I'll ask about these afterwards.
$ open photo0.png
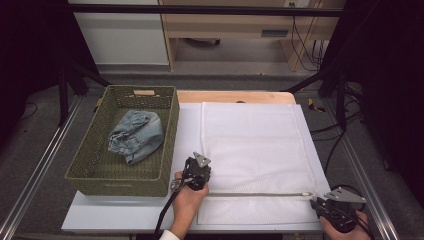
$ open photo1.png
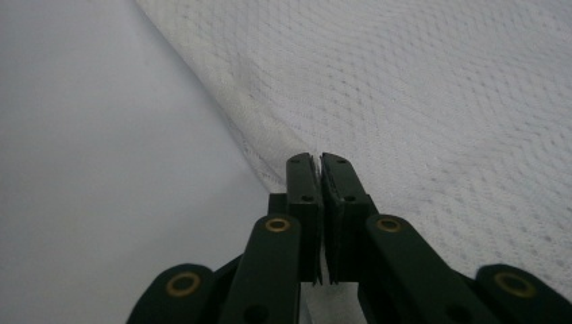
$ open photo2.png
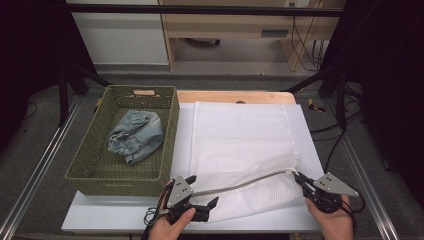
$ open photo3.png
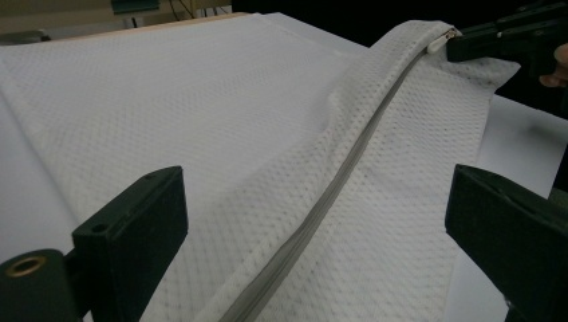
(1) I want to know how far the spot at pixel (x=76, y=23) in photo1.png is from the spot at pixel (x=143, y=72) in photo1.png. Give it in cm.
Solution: 5.6 centimetres
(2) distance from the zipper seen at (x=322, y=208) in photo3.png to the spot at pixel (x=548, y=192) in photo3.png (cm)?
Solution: 19.9 centimetres
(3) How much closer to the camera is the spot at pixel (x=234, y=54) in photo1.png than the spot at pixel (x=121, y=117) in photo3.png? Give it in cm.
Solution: 11.6 centimetres
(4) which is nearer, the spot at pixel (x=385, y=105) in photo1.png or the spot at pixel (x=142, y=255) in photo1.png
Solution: the spot at pixel (x=142, y=255) in photo1.png
